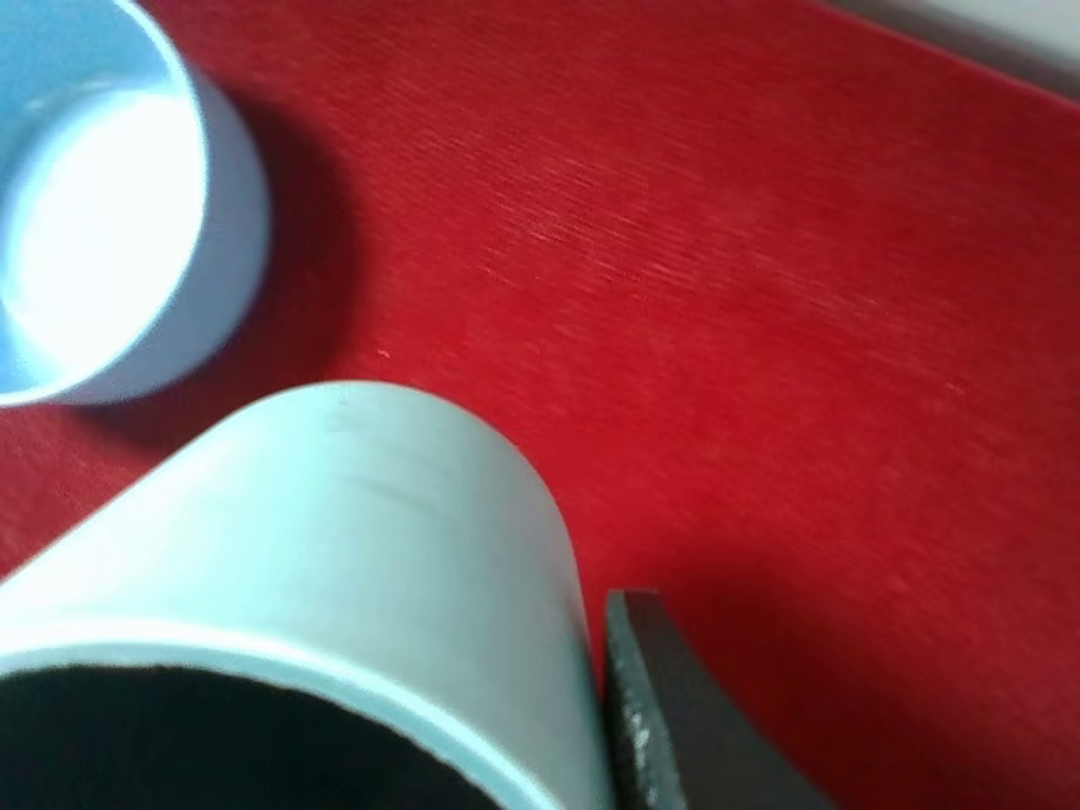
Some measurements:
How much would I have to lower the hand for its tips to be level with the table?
Roughly 16.0 centimeters.
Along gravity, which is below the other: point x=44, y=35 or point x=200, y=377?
Point x=200, y=377.
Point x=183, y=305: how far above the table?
Roughly 4.6 centimeters.
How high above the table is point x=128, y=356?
Roughly 5.2 centimeters.
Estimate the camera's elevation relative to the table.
Roughly 28.1 centimeters.
